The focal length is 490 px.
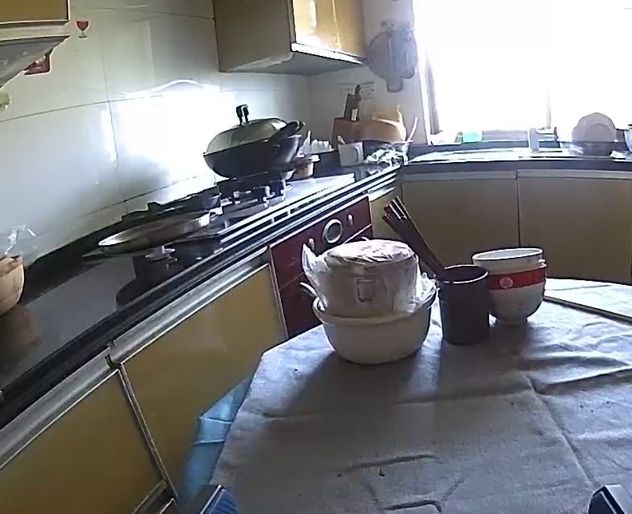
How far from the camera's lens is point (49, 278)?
1033 mm

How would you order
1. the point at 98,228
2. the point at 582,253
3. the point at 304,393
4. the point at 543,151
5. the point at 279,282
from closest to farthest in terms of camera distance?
the point at 304,393 → the point at 279,282 → the point at 98,228 → the point at 582,253 → the point at 543,151

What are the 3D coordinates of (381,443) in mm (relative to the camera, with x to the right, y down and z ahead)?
(69, 203, 506)

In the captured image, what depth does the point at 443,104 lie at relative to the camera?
7.478ft

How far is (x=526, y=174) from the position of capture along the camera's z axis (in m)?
1.622

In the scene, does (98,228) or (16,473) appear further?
(98,228)

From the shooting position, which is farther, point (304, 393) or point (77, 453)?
point (304, 393)

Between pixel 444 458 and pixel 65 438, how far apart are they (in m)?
0.445

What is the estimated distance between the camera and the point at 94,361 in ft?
1.893

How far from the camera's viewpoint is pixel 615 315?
692 millimetres

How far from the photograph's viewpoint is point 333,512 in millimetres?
418

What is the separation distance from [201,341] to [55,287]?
371 mm

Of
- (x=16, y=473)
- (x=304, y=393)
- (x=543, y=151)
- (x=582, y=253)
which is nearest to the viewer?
(x=16, y=473)

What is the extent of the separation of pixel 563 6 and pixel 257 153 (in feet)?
5.382

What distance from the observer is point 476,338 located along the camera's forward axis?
69.9 centimetres

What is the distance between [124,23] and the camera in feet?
4.261

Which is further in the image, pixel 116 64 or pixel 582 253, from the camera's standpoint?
pixel 582 253

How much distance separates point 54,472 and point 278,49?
4.995 feet

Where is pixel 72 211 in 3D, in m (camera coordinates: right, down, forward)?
(-0.639, -0.144, 1.172)

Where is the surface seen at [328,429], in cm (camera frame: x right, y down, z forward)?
(1.2, 20.2, 55.3)

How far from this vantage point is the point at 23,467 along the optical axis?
1.461 ft

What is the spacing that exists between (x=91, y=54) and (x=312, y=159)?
3.009 ft

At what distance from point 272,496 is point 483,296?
42.1 centimetres
